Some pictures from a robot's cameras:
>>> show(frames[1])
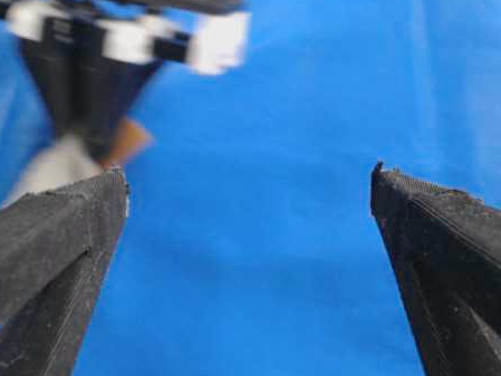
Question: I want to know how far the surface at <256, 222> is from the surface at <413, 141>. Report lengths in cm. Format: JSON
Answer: {"value_cm": 10.6}

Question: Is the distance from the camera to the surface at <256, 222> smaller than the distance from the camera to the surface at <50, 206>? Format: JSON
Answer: {"value": false}

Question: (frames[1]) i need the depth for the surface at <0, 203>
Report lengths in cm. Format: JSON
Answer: {"value_cm": 40.7}

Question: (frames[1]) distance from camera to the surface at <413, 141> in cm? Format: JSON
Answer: {"value_cm": 42.0}

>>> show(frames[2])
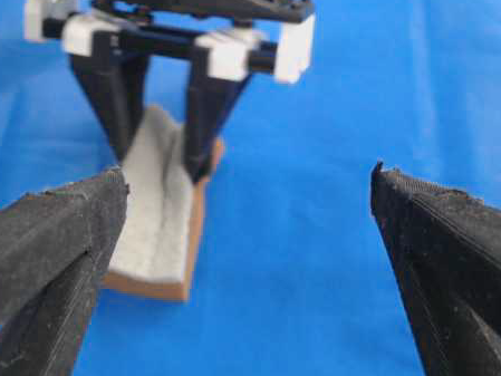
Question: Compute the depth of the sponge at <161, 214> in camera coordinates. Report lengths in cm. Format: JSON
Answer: {"value_cm": 37.4}

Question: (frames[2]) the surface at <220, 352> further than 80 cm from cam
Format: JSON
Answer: {"value": false}

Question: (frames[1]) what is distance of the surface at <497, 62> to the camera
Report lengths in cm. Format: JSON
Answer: {"value_cm": 44.5}

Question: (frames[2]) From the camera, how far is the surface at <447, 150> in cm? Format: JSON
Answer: {"value_cm": 41.9}

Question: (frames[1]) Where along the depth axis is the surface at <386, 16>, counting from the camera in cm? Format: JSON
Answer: {"value_cm": 46.5}

